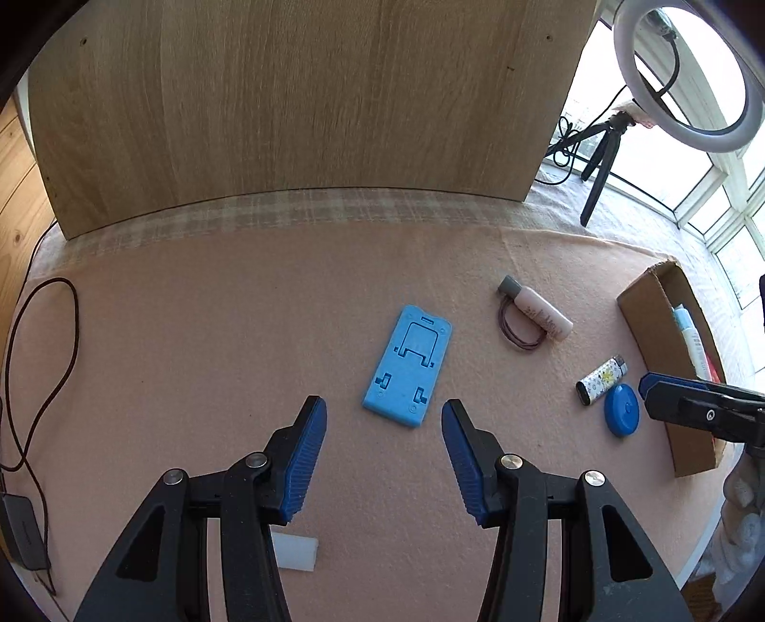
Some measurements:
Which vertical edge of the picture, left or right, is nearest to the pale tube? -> right
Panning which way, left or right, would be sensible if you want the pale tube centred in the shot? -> right
